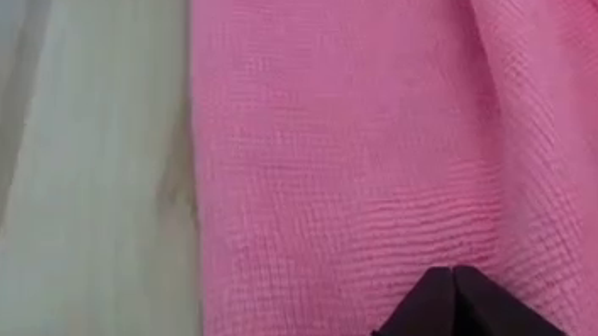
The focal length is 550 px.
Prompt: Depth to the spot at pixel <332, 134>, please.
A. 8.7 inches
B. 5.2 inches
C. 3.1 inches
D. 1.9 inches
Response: B.

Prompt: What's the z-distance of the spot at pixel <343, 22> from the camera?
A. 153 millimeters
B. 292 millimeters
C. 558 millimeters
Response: A.

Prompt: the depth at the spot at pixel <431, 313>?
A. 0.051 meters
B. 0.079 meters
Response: B.

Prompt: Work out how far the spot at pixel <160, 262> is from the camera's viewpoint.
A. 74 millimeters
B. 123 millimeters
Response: B.

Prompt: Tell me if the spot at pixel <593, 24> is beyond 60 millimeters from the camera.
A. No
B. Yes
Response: B.

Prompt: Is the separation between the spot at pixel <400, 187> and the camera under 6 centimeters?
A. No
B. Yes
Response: A.

